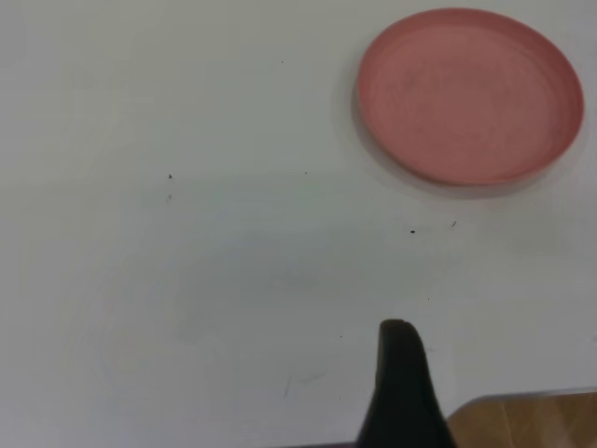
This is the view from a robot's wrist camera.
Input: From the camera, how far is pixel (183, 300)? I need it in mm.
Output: 446 mm
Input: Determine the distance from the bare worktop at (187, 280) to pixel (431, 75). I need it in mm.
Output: 295 mm
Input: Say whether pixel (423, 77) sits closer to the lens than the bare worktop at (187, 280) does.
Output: No
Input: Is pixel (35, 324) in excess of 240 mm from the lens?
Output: Yes
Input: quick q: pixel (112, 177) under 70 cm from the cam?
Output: Yes
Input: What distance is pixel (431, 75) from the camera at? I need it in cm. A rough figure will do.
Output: 54 cm
